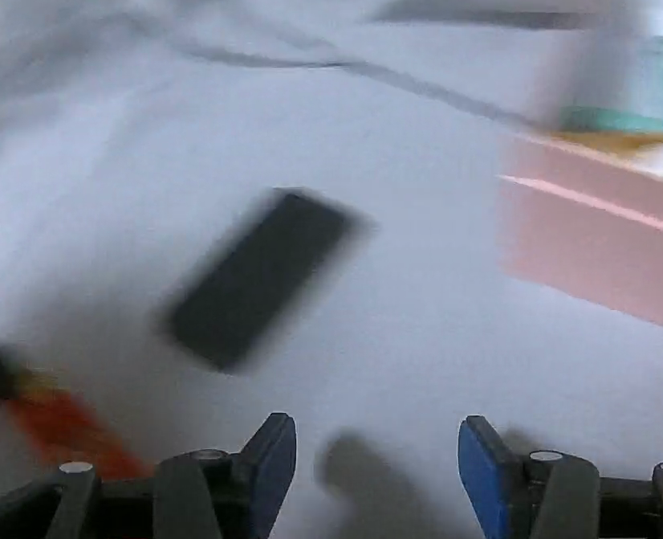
Out of the point at (37, 120) and the point at (517, 241), which one is the farther away?
point at (37, 120)
What's the camera depth reading for the point at (26, 203), in meters? Number only.
0.272
How far into the scene is the point at (397, 311), counting from the camera, in meters? Number only.
0.208
Report the point-to-point distance between the point at (518, 434) and the point at (195, 5). Report lengths in meters. Number only.
0.311
The point at (13, 287): more than 0.1 meters from the lens or not?
yes
